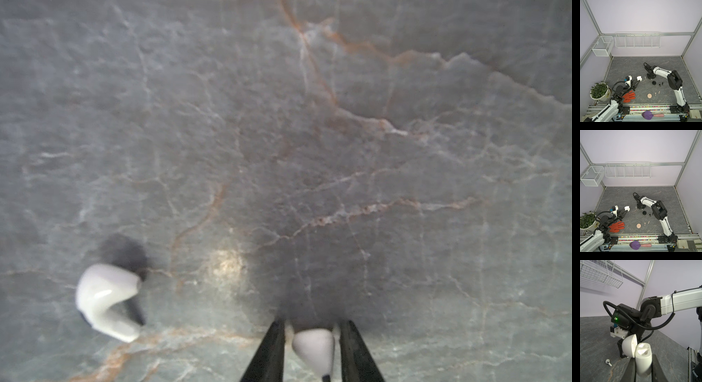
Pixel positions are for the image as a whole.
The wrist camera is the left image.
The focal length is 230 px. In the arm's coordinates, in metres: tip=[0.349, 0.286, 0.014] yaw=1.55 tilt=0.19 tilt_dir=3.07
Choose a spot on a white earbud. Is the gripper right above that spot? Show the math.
White earbud: at (312, 347)
Spot straight below the gripper: (309, 334)
Error right in the image ~ 0.001 m
Error up in the image ~ -0.002 m
Image right, in the arm's axes = (cos(yaw), sin(yaw)) = (cos(1.55), sin(1.55)) = (0.021, 1.000)
Image up, in the arm's axes = (-sin(yaw), cos(yaw)) = (-1.000, 0.021)
Move = error right * image right + error up * image up = 0.001 * (0.021, 1.000) + (-0.002) * (-1.000, 0.021) = (0.002, 0.001) m
Target = tip + move = (0.349, 0.286) + (0.002, 0.001) = (0.351, 0.287) m
Length of the move = sqrt(0.002**2 + 0.001**2) = 0.002 m
Lined up (within 0.02 m)? 0.002 < 0.02, so yes
